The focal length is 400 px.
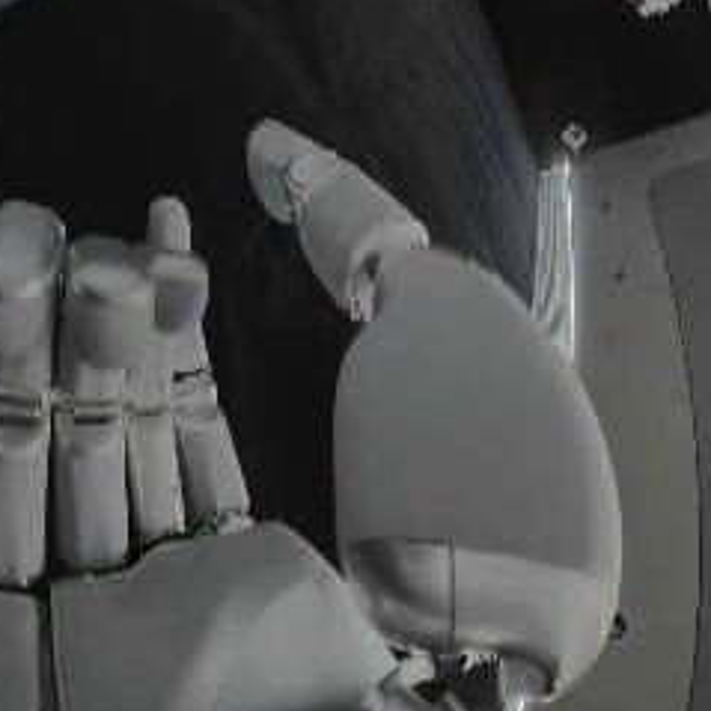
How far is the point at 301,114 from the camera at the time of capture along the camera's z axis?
84.4 centimetres

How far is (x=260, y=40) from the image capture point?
29.87 inches

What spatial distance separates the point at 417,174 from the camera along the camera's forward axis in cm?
128.0

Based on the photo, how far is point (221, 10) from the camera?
26.65 inches

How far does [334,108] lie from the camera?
947mm

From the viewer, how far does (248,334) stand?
67.1 centimetres

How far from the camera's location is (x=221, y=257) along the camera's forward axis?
63.9cm

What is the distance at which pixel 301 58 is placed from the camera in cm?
86.8

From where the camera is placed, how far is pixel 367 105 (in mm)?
1082
